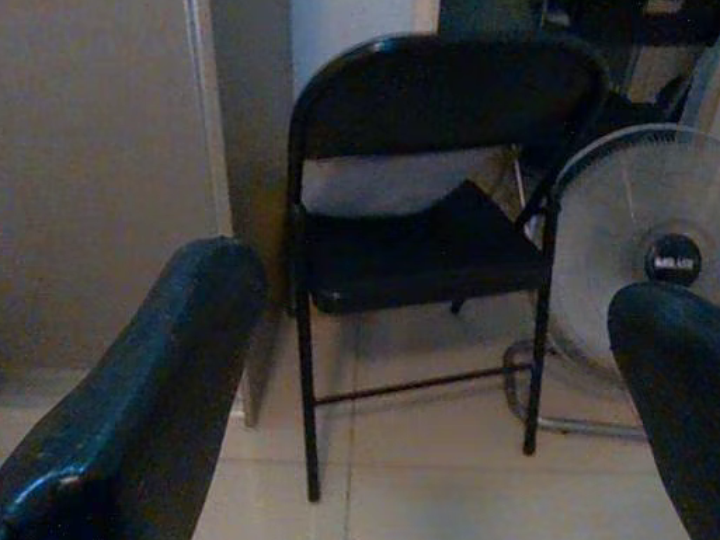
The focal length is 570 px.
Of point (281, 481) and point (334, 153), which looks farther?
point (281, 481)

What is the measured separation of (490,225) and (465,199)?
0.075 meters

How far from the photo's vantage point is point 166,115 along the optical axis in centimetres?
70.1

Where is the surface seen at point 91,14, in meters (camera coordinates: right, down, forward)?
(-0.299, -0.285, 0.640)

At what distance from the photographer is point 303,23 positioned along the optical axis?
110.3 centimetres

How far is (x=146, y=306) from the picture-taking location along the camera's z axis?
0.079 meters

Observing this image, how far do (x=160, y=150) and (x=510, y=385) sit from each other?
73.4 centimetres

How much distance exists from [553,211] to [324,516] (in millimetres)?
564

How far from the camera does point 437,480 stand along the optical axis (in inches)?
35.74

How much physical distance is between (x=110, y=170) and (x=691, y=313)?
2.539 feet

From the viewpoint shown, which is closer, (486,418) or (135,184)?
(135,184)

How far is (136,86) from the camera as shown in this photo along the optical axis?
0.683 meters

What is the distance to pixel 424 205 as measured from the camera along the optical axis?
2.831ft

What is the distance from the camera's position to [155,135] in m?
0.716

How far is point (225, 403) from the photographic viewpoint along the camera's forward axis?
0.087 metres

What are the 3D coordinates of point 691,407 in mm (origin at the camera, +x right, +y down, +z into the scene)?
(46, 19, 77)

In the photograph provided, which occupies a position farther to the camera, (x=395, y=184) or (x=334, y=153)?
(x=395, y=184)

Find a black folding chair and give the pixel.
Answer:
(420, 253)
